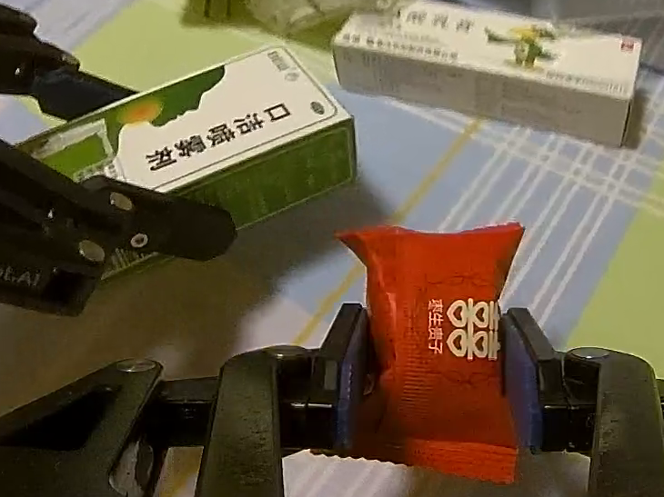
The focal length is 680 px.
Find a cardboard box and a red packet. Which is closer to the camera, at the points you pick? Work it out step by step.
Cardboard box: at (524, 71), depth ~ 26.2 cm
Red packet: at (437, 407), depth ~ 12.8 cm
Depths: 12.8 < 26.2
Answer: red packet
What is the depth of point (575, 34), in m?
0.27
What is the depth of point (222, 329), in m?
0.22
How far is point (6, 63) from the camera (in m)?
0.20
